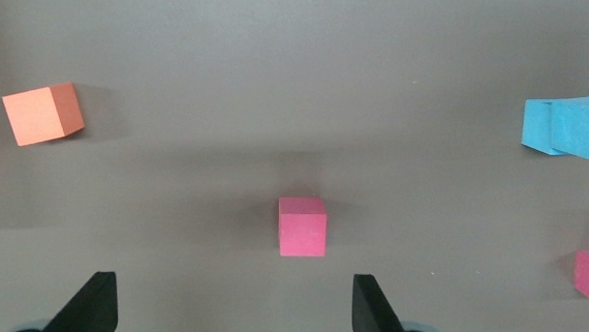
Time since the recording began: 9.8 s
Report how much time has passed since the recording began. 9.8 seconds have passed since the recording began.
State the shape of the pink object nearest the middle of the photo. Cube-like block
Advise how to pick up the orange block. Grip it gently by opposite sides.
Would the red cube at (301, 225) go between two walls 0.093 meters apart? yes
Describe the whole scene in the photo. Several brightly coloured blocks in orange, pink and blue are spread out on a plain grey surface. Two dark gripper fingers reach in from the bottom edge, and soft shadows fall around the blocks.
